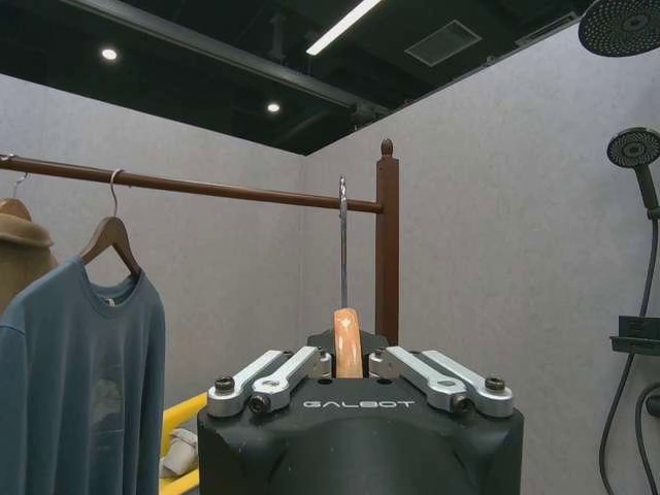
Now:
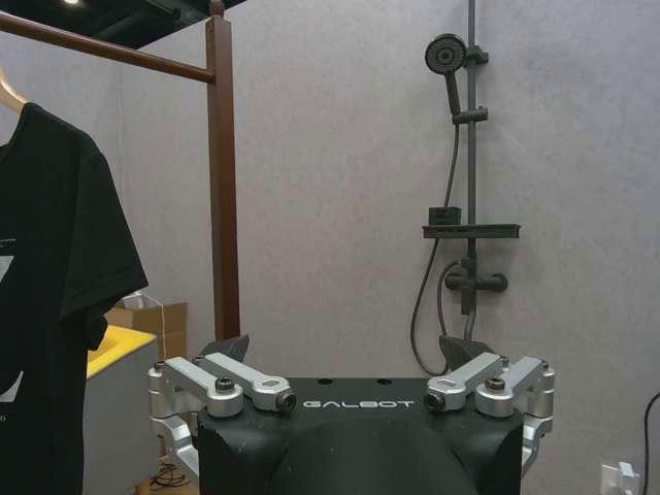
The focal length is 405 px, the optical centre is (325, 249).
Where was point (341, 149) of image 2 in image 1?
[510, 240]
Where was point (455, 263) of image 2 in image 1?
[657, 385]
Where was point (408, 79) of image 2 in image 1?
[588, 169]
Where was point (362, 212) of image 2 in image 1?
[534, 310]
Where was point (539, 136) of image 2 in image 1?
out of view
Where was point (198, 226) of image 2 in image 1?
[363, 306]
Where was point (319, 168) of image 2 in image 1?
[485, 259]
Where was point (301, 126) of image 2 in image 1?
[466, 216]
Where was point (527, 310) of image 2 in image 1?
out of view
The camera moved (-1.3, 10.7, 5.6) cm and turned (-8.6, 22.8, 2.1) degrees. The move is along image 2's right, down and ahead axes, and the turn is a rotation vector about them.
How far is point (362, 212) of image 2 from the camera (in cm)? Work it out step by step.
Same point in image 1: (534, 310)
Lens distortion: small
Corrected for the turn = (534, 310) rotated by (8.6, -22.8, -2.1) degrees = (356, 241)
Shift in y = 241 - 212 = 29 px
Pixels from centre = 241 - 249 = -8 px
Depth = (focal length * move down - pixels from centre * move ahead) / shift = (405 * 10.7 - (-8) * 5.6) / 29 = (4333.5 - (-44.8)) / 29 = 4378.3 / 29 = 151.0 cm
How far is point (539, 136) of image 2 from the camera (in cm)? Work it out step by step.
Same point in image 1: out of view, so can't triangulate
Depth ~ 120.7 cm
